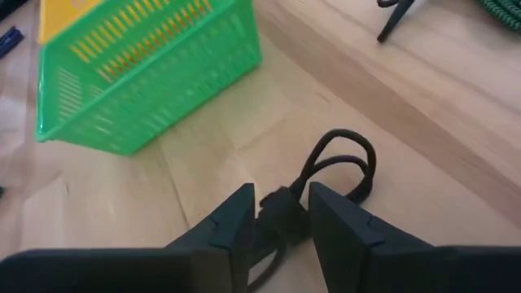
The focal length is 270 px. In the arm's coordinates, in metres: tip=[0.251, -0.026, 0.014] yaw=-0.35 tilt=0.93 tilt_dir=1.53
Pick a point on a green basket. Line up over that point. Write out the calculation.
Green basket: at (187, 47)
Going straight down, the gripper lands at: (294, 204)
Offset right in the picture ≈ -0.045 m
Offset up in the picture ≈ 0.083 m
Picture right, in the arm's axes = (cos(yaw), sin(yaw)) = (cos(-0.35), sin(-0.35)) = (0.939, -0.343)
Picture up, in the arm's axes = (-sin(yaw), cos(yaw)) = (0.343, 0.939)
Move = offset right · picture right + offset up · picture up = -0.045 · (0.939, -0.343) + 0.083 · (0.343, 0.939) = (-0.014, 0.093) m
Goal = tip + move = (0.251, -0.026) + (-0.014, 0.093) = (0.237, 0.067) m
Distance to move = √((-0.014)² + 0.093²) = 0.094 m
Already lined up (within 0.02 m)? 0.094 ≥ 0.02, so no
